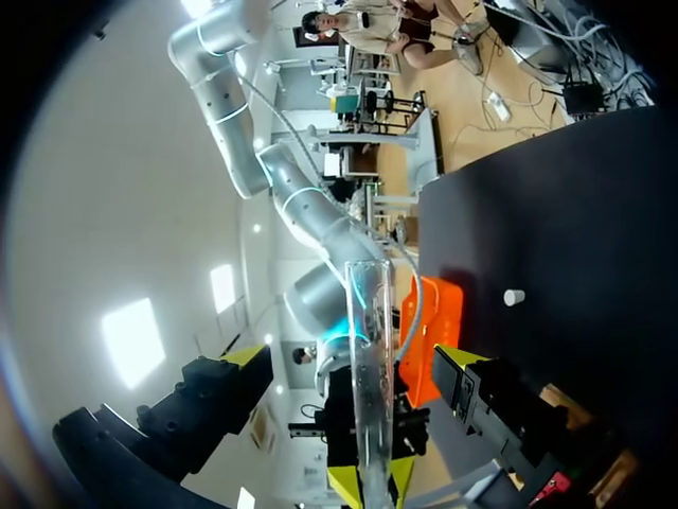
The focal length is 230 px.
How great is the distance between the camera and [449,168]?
170.0 cm

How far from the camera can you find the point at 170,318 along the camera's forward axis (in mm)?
1632

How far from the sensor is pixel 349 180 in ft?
14.520

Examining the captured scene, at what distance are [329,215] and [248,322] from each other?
153.44 inches

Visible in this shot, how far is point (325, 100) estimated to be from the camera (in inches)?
180.85

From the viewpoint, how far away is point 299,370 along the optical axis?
5.615 m

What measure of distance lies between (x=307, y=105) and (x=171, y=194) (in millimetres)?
4530

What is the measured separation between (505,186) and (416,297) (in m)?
0.334

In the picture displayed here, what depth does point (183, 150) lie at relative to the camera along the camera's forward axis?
1.731m

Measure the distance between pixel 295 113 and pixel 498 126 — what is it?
17.471 feet

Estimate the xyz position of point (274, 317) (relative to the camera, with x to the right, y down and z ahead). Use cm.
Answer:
(-184.6, 126.9, 520.0)

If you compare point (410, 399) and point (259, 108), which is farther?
point (259, 108)

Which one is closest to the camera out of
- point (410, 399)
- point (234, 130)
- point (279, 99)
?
point (234, 130)

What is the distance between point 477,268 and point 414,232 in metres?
1.960

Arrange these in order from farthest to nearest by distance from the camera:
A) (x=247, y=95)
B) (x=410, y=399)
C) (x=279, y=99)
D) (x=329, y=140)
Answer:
(x=279, y=99) → (x=247, y=95) → (x=329, y=140) → (x=410, y=399)

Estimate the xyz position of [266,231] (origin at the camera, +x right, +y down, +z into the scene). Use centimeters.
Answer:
(-191.4, -77.6, 485.0)

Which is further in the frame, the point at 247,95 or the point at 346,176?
the point at 346,176

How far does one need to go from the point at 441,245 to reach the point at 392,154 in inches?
137.46

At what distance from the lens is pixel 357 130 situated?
7.423ft

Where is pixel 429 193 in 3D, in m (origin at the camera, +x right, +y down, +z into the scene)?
(0.209, -0.190, 0.547)

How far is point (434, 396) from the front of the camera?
0.424 meters

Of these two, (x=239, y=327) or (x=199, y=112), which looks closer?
(x=199, y=112)

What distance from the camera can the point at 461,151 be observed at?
4.817ft
